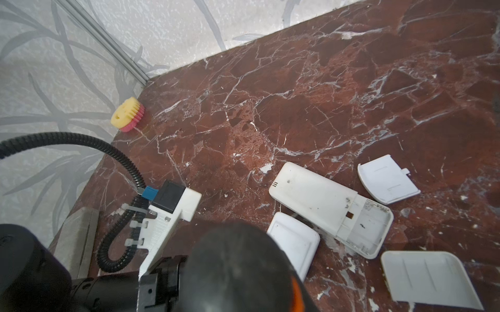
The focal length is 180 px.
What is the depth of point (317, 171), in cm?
24.2
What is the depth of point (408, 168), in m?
0.200
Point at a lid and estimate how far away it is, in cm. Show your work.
Position in the image: (386, 182)
Edge pixels: (380, 157), (395, 201)
Size in the image = √((395 − 380)² + (201 − 157)²) = 46 px
Physical size ≈ 5.1 cm
Distance from the camera = focal length × physical size / size in the image = 180 × 5.1 / 46 = 20.0 cm
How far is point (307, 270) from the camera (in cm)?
7.5
